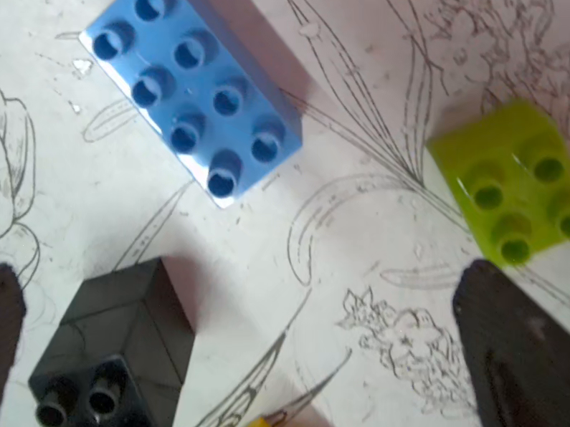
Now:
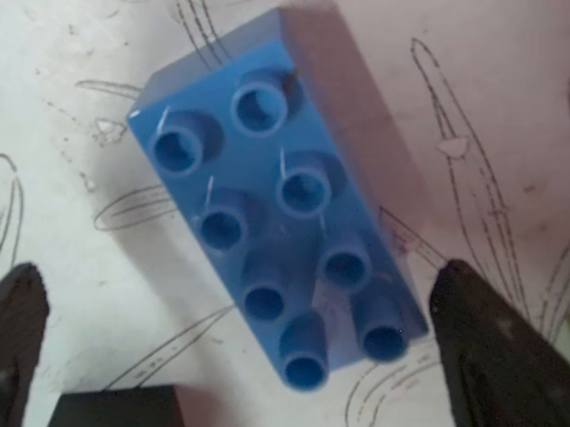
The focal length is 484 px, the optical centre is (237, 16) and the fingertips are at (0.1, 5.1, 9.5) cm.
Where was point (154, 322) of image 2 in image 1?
[137, 207]
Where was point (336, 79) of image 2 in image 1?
out of view
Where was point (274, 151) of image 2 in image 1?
[167, 36]
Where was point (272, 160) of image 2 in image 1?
[167, 42]
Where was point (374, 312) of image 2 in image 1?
[252, 131]
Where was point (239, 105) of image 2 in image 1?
[136, 6]
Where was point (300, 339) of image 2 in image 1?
[215, 164]
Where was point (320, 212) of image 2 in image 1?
[202, 68]
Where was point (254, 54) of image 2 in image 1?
out of view
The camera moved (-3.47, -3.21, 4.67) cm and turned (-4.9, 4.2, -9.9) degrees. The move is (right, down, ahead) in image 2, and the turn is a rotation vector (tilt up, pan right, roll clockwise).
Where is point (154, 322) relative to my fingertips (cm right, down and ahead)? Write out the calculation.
Match in image 1: (137, 207)
Lens distortion: small
Without the rotation = (137, 207) rotated by (4.9, -4.2, 9.9) degrees = (75, 141)
Disparity in y = 141 - 322 = -181 px
Pixels from centre = 141 - 16 = 125 px
Depth = (focal length · move down - pixels from centre · move ahead) / disparity = (484 · (-3.21) - 125 · 4.67) / (-181) = (-1553.64 - 583.75) / (-181) = -2137.39 / (-181) = 11.8 cm
Right of the camera ≈ -2.0 cm
Down from the camera ≈ 7.0 cm
From the fingertips = (right, down, depth) - fingertips = (-2.0, 7.0, 11.8) - (0.1, 5.1, 9.5) = (-2.1, 1.9, 2.3) cm
If I closed now, would that point be between the fingertips? no
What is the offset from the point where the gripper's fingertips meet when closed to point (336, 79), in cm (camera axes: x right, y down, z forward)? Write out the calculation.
Match in image 1: out of view, so can't triangulate
Depth ≈ 10.1 cm
Right of the camera = (x - centre x) · depth / focal length = (336 - 237) · 10.1 / 484 = 2.1 cm
Down from the camera = (y - centre y) · depth / focal length = (79 - 16) · 10.1 / 484 = 1.3 cm
From the fingertips = (right, down, depth) - fingertips = (2.1, 1.3, 10.1) - (0.1, 5.1, 9.5) = (2.0, -3.8, 0.6) cm
If I closed now, would that point be between the fingertips? no
